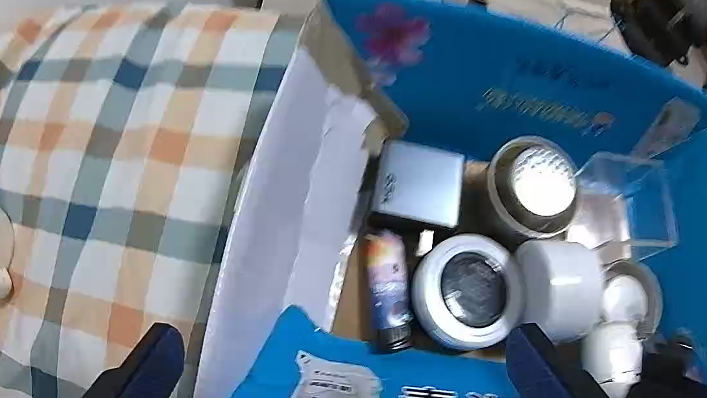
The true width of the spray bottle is 0.024 meters.
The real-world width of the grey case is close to 0.056 meters.
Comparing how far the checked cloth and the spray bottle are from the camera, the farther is the checked cloth.
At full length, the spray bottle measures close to 0.078 meters.
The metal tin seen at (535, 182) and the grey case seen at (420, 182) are 0.075 meters apart.
